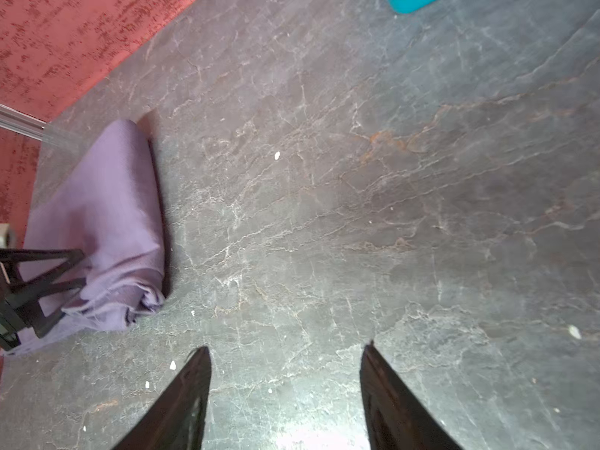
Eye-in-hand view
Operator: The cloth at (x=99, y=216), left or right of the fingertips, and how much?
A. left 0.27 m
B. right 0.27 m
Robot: A. left 0.27 m
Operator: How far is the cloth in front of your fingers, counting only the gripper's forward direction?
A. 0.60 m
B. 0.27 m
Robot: B. 0.27 m
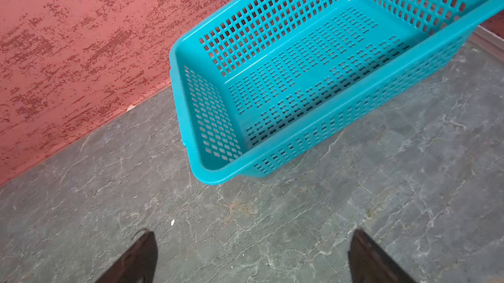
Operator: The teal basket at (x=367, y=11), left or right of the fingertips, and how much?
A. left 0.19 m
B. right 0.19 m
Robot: B. right 0.19 m
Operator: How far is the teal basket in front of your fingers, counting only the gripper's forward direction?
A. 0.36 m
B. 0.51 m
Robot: A. 0.36 m
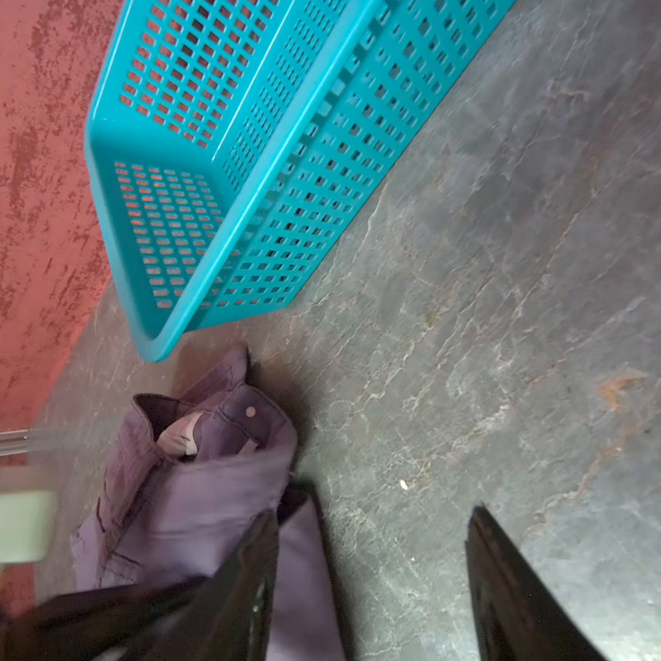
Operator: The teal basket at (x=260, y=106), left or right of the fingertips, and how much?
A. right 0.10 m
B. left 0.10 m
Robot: B. left 0.10 m
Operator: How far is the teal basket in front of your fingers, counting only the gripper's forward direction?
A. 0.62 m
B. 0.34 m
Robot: B. 0.34 m
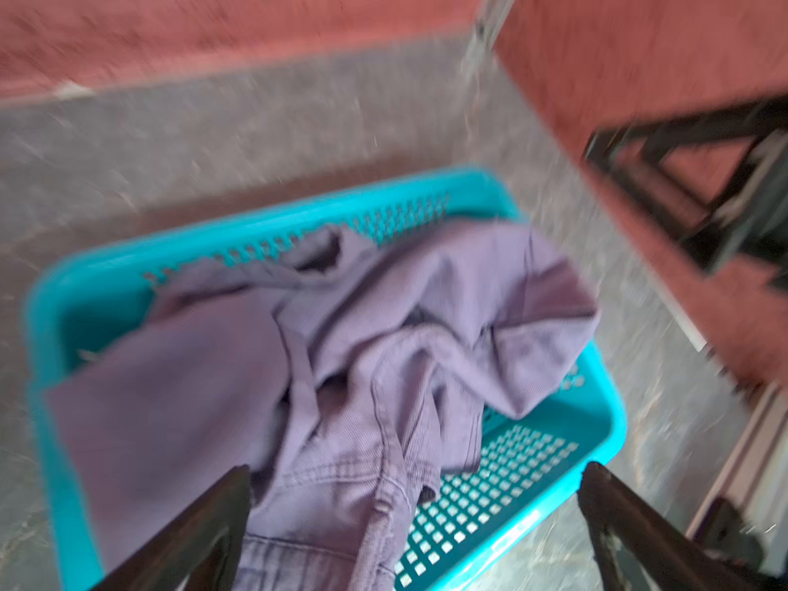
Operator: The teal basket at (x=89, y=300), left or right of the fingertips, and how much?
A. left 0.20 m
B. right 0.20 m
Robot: A. left 0.20 m
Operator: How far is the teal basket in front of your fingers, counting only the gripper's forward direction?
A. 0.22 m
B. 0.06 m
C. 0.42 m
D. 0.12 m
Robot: D. 0.12 m
